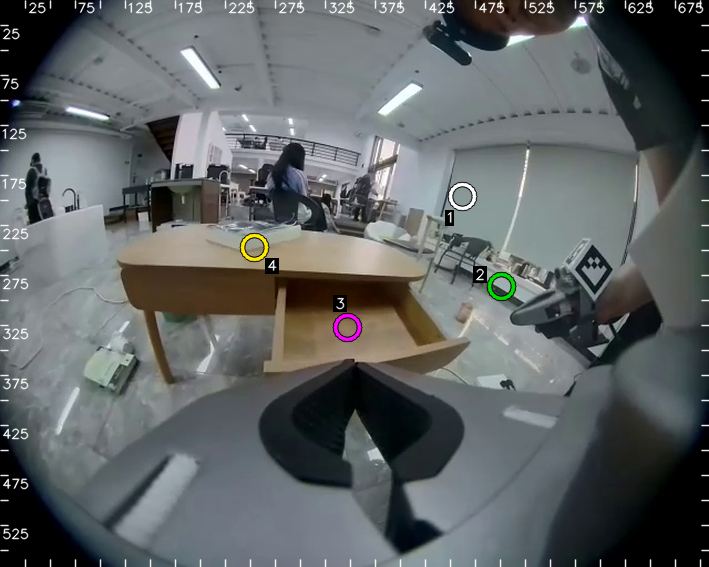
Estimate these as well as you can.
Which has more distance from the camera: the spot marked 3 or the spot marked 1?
The farther one is the spot marked 1.
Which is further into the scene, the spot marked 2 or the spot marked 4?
the spot marked 2
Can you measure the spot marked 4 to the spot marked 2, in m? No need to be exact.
Best guess: 3.1m.
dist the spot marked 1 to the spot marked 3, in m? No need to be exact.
I'd say 4.0m.
